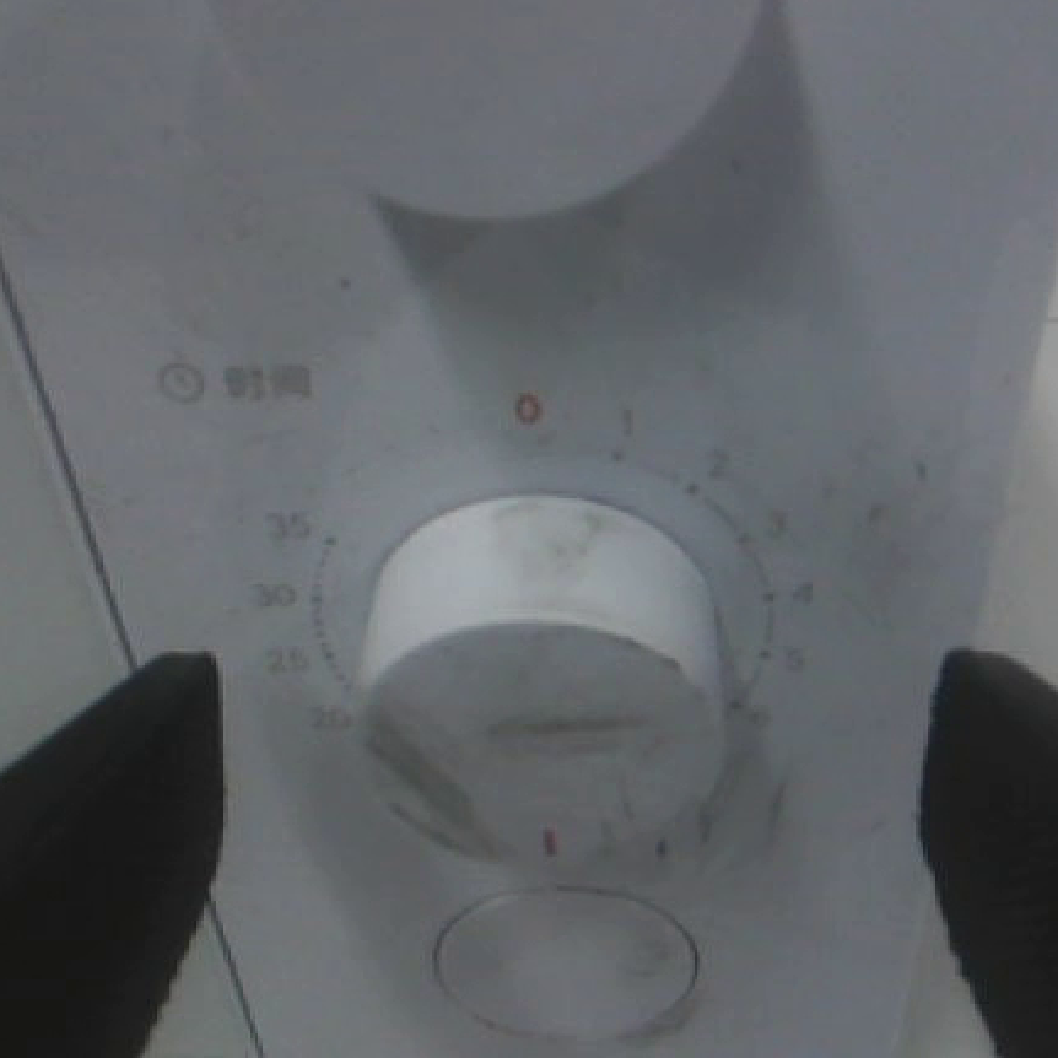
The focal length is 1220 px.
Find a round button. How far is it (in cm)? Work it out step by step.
Location: (563, 958)
Edge pixels: (435, 953), (697, 975)
Size in the image = √((697 − 435)² + (975 − 953)²) = 263 px
Actual size ≈ 3.6 cm
Distance = focal length × actual size / size in the image = 1220 × 3.6 / 263 = 16.7 cm
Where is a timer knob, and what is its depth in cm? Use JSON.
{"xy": [543, 627], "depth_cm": 11.3}
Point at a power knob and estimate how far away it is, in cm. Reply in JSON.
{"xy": [479, 25], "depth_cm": 8.3}
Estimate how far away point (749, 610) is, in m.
0.132
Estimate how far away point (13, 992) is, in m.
0.077
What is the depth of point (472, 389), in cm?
11.7
